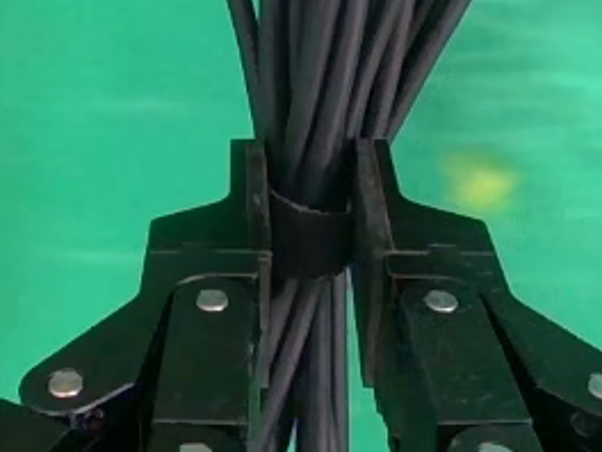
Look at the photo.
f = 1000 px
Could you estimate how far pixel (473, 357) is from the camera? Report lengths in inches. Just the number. 4.4
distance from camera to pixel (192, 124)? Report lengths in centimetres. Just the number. 24.7
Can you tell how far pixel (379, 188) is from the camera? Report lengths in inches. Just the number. 5.9
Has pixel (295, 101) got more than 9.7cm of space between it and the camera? Yes
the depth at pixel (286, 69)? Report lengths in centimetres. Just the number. 15.8
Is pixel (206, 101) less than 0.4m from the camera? Yes
